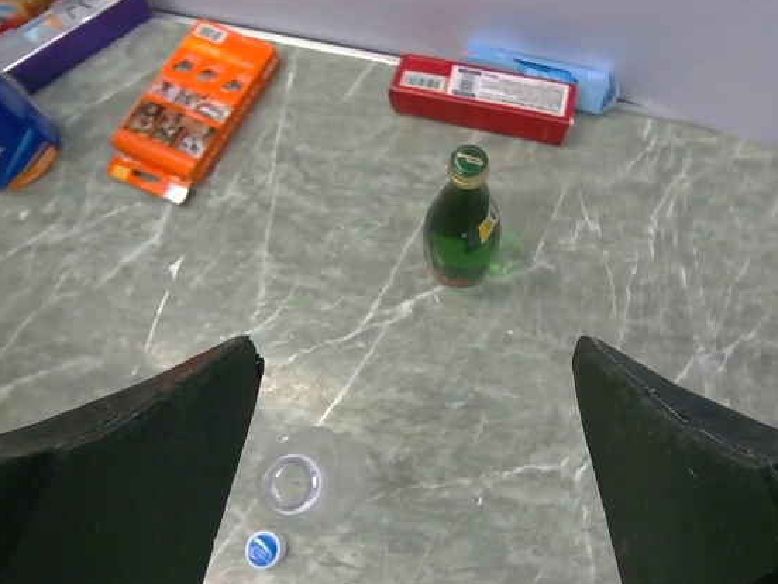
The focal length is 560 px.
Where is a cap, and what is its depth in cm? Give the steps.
Location: (265, 549)
Opposite edges: (264, 531), (264, 569)
Size in the image = 569 − 531 = 38 px
True size ≈ 2.9 cm
Depth = focal length × true size ÷ size in the image = 560 × 2.9 ÷ 38 = 42.7 cm
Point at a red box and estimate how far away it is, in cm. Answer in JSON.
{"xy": [485, 88], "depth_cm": 56.2}
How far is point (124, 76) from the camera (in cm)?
62.0
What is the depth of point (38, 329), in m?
0.53
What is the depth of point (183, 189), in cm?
56.2
